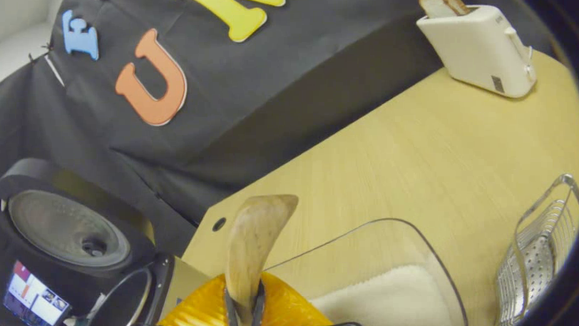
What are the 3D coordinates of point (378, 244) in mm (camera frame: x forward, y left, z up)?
(272, -124, -119)

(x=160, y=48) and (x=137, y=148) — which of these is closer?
(x=160, y=48)

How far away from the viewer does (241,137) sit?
25.92 inches

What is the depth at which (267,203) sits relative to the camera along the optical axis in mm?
109

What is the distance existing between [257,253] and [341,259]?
0.231 m

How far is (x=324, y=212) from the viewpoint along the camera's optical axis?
416mm

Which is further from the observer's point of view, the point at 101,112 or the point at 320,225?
the point at 101,112

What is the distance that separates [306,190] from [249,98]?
30.4 centimetres

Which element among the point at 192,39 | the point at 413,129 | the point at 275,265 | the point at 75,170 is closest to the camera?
the point at 275,265

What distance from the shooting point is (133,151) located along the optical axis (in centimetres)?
75.8

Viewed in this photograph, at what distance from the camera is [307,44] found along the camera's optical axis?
46.1 cm

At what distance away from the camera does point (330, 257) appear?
305 millimetres

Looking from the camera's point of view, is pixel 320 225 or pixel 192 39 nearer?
pixel 320 225

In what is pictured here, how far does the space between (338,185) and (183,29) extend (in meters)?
0.605

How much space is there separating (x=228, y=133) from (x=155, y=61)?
36.2cm

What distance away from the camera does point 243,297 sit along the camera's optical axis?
9.7 cm

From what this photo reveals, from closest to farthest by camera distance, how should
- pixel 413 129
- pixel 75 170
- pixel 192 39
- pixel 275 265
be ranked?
pixel 275 265 < pixel 413 129 < pixel 192 39 < pixel 75 170

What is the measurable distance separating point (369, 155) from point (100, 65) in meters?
0.977

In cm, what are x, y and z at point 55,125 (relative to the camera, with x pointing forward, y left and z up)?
(58.7, 100.6, 20.9)

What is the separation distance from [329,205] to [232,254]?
33.9 centimetres

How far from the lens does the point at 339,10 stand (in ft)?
1.273

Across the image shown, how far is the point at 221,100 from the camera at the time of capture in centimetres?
59.6

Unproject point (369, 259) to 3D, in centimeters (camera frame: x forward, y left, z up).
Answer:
(26.0, -11.0, -13.7)
